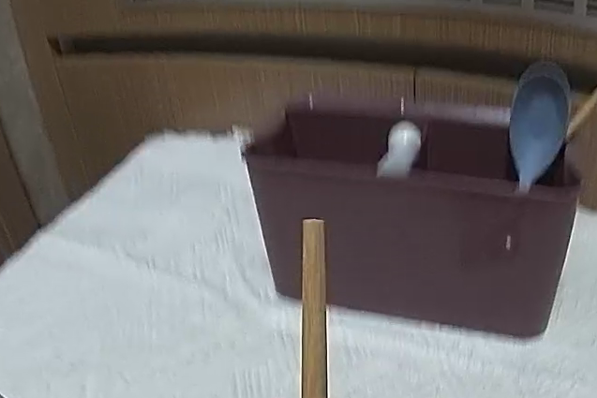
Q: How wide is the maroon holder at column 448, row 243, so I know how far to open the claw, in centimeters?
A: The maroon holder at column 448, row 243: about 17.7 centimeters.
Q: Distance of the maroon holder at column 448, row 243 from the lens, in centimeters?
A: About 29.8 centimeters.
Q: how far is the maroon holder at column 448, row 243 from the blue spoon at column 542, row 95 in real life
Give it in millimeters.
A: About 102 millimeters.
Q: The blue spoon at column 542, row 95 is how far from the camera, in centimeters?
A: 29.7 centimeters or so.
